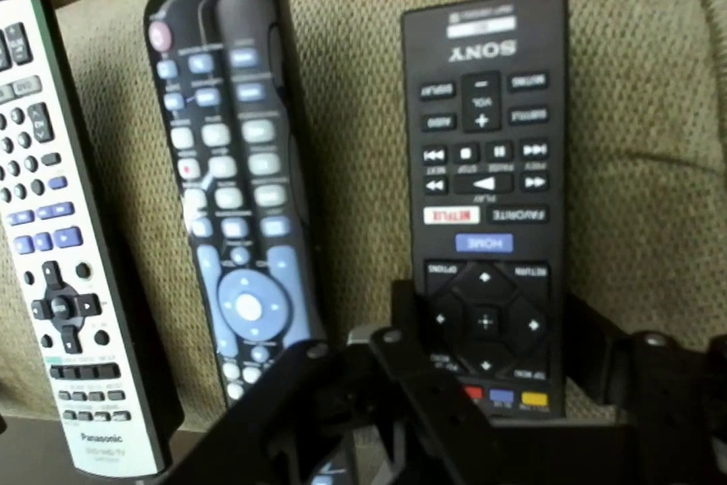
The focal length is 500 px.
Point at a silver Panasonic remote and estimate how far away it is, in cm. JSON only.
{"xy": [78, 270], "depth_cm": 19.6}
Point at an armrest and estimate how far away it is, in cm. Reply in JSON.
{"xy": [651, 203], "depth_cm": 14.2}
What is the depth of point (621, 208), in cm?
14.2
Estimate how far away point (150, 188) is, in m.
0.201
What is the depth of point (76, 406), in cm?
21.6
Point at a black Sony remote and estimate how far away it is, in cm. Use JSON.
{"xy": [483, 134], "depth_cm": 13.5}
